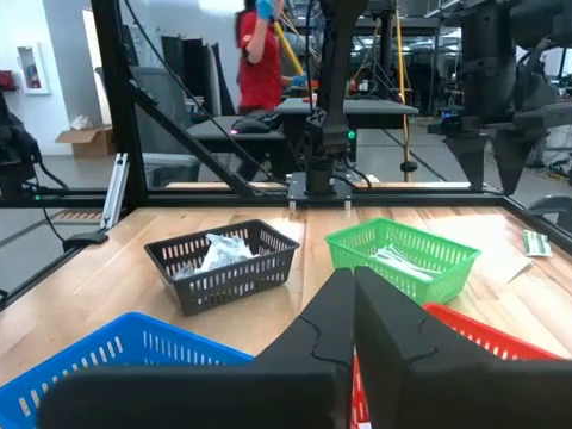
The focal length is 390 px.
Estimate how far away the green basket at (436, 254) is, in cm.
46.1
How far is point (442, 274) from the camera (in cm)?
39.8
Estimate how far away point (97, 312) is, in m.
0.423
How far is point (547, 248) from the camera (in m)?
0.572
